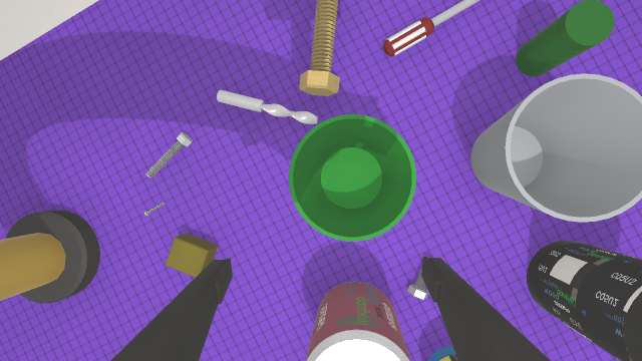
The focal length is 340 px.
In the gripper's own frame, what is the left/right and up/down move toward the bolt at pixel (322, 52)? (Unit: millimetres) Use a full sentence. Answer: In the plane normal to the approach direction, the tool must move to align with the bolt at pixel (322, 52) by 3 mm to the left and 81 mm up.
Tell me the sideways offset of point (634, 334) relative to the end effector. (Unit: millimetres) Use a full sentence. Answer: The left-right offset of point (634, 334) with respect to the end effector is 174 mm to the right.
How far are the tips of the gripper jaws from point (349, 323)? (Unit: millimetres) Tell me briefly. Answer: Point (349, 323) sits 115 mm from the gripper's fingertips.
